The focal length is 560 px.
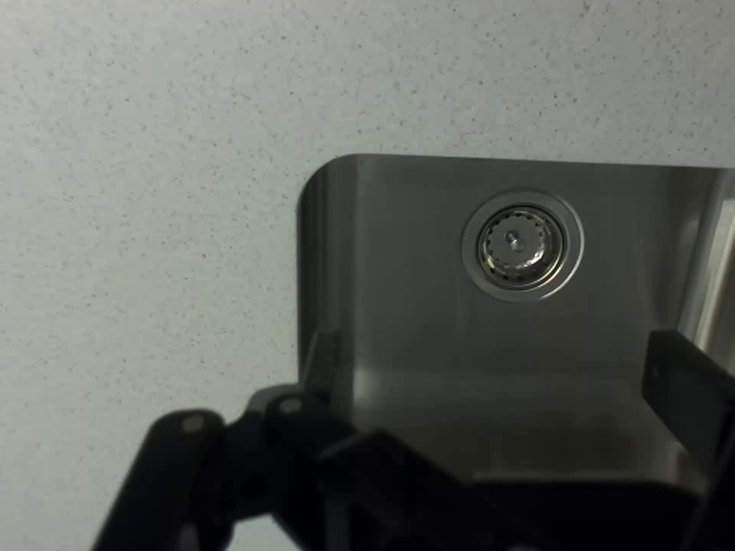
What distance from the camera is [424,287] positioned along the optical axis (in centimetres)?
56.5

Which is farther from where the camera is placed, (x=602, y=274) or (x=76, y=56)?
(x=602, y=274)

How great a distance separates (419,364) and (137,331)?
0.941 feet

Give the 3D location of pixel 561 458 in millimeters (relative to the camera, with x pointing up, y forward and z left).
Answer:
(-172, 521, -182)

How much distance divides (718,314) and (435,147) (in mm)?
354

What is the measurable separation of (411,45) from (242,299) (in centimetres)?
20.8

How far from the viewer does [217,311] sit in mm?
413

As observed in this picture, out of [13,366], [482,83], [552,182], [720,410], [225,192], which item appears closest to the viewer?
[720,410]

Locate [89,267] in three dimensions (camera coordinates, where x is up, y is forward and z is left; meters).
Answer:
(0.006, 0.407, 0.199)

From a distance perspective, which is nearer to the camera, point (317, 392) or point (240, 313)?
point (317, 392)

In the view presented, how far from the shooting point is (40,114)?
374mm

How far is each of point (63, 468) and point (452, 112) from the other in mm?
417

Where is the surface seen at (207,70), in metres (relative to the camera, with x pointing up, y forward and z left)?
(0.130, 0.357, 0.101)

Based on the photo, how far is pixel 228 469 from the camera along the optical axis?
0.11 meters

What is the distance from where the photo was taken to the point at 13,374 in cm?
44.1

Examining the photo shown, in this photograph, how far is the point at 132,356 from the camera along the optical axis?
16.90 inches

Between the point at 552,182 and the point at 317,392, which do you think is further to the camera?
the point at 552,182

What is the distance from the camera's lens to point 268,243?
393 mm

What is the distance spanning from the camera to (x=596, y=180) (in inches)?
20.55

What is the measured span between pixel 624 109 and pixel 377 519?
33.7cm

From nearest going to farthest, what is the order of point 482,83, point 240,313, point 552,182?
point 482,83, point 240,313, point 552,182

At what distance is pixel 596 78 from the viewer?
34.2cm

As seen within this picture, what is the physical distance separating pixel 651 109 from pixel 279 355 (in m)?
0.30
